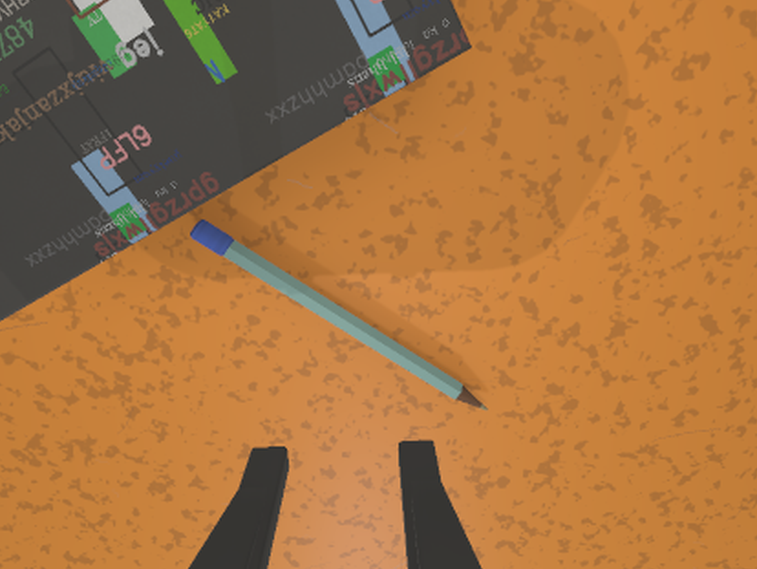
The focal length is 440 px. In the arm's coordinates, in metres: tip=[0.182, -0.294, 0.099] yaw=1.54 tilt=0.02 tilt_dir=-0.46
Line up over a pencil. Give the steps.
Pencil: at (328, 310)
Spot straight below the gripper: (355, 309)
Error right in the picture ≈ -0.011 m
Error up in the picture ≈ 0.005 m
Picture right, in the arm's axes = (cos(yaw), sin(yaw)) = (cos(1.54), sin(1.54)) = (0.031, 1.000)
Picture up, in the arm's axes = (-sin(yaw), cos(yaw)) = (-1.000, 0.031)
Move = error right × picture right + error up × picture up = -0.011 × (0.031, 1.000) + 0.005 × (-1.000, 0.031) = (-0.005, -0.011) m
Goal = tip + move = (0.182, -0.294) + (-0.005, -0.011) = (0.177, -0.305) m
Distance to move = √((-0.005)² + (-0.011)²) = 0.012 m
Lined up before the move (within 0.02 m)? 0.012 < 0.02, so yes
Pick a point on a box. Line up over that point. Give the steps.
Box: at (141, 11)
Spot straight below the gripper: (355, 309)
Error right in the picture ≈ -0.041 m
Error up in the picture ≈ 0.108 m
Picture right, in the arm's axes = (cos(yaw), sin(yaw)) = (cos(1.54), sin(1.54)) = (0.031, 1.000)
Picture up, in the arm's axes = (-sin(yaw), cos(yaw)) = (-1.000, 0.031)
Move = error right × picture right + error up × picture up = -0.041 × (0.031, 1.000) + 0.108 × (-1.000, 0.031) = (-0.109, -0.038) m
Goal = tip + move = (0.182, -0.294) + (-0.109, -0.038) = (0.073, -0.332) m
Distance to move = √((-0.109)² + (-0.038)²) = 0.115 m
Lined up before the move (within 0.02 m)? 0.115 ≥ 0.02, so no
